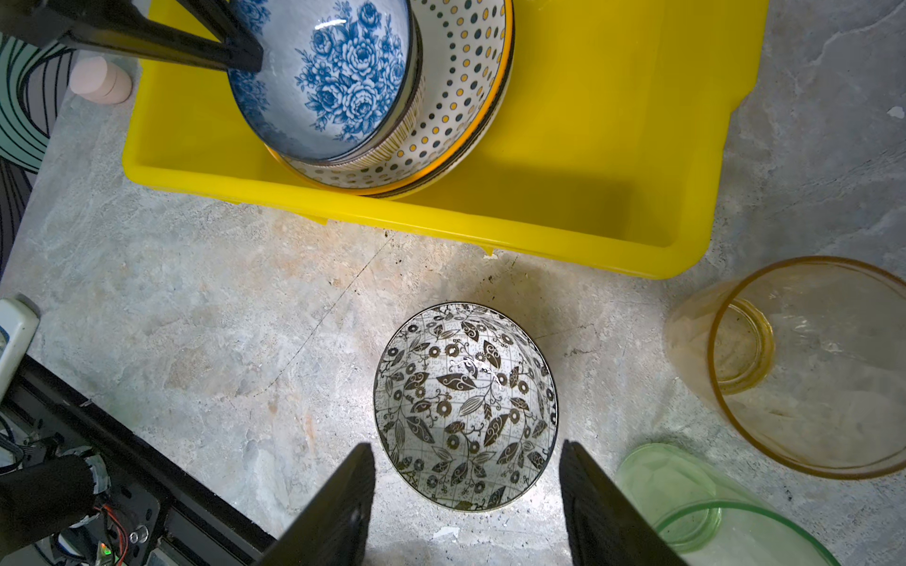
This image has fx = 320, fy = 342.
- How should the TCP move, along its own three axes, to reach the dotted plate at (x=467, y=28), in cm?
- 0.4 cm right; 13.6 cm up; 22.7 cm forward
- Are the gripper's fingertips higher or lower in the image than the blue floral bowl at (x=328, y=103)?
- lower
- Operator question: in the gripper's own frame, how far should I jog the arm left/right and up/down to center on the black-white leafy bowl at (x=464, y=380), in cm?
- 0.1 cm right; 8.9 cm down
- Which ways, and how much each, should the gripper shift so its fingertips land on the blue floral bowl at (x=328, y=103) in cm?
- 8.7 cm left; 9.0 cm up; 17.4 cm forward
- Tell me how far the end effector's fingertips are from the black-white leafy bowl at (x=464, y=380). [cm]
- 15.4 cm
